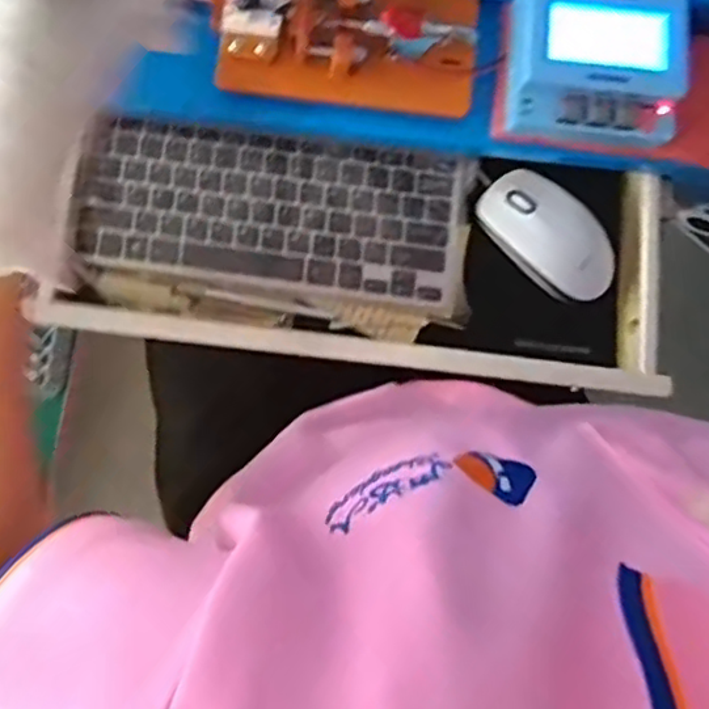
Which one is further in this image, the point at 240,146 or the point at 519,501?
the point at 240,146

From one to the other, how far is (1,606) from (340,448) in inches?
5.85

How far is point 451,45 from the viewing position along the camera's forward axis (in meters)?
0.47

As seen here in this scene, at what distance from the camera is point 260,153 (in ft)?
1.75

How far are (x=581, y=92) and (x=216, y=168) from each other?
10.04 inches

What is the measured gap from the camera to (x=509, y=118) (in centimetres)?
48.0

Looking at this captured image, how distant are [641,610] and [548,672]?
2.6 centimetres

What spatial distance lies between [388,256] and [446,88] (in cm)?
12.9

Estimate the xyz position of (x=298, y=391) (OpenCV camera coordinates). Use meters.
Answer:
(-0.039, 0.022, 0.514)

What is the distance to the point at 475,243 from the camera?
56.5cm

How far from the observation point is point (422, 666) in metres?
0.17

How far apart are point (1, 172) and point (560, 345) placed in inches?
16.97

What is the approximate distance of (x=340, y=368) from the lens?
1.688 feet

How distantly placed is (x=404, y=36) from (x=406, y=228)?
0.14 m

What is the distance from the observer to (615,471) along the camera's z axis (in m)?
0.28

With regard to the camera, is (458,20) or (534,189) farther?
(534,189)

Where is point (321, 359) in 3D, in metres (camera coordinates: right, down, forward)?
(-0.023, 0.001, 0.514)

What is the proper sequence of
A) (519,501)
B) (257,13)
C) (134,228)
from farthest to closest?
(134,228), (257,13), (519,501)

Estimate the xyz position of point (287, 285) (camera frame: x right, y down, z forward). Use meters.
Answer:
(-0.050, -0.052, 0.544)

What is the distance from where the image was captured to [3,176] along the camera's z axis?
0.23 meters

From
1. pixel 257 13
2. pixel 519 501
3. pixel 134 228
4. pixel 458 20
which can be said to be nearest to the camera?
pixel 519 501

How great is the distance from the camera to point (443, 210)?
1.793 feet
